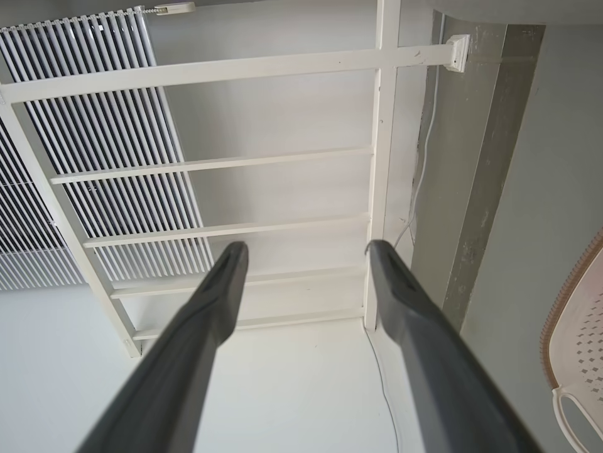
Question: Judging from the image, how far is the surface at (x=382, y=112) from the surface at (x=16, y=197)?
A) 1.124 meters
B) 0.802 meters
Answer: A)

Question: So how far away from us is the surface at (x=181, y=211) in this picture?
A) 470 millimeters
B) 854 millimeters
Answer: B)

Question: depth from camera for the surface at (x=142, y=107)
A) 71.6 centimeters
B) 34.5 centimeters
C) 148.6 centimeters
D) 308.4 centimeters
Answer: A)

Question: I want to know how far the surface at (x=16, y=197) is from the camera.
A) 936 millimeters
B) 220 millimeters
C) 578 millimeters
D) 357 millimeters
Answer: A)

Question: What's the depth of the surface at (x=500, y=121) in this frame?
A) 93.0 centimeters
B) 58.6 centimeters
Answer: B)

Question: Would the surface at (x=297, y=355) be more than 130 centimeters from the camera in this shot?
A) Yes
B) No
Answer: B)

